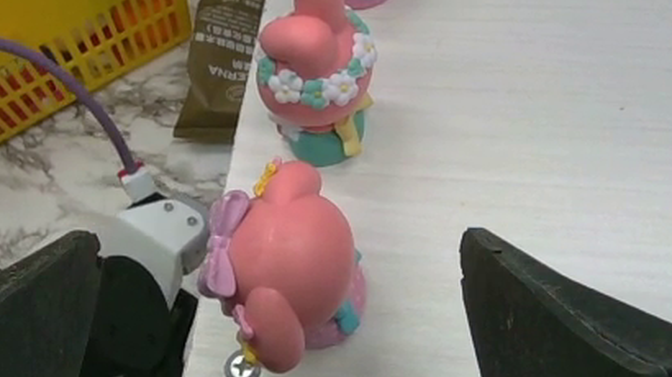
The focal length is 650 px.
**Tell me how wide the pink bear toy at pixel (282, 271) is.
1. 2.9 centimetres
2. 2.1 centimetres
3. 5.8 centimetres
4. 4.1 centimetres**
4

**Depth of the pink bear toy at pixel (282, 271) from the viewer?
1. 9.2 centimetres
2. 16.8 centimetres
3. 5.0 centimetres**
2

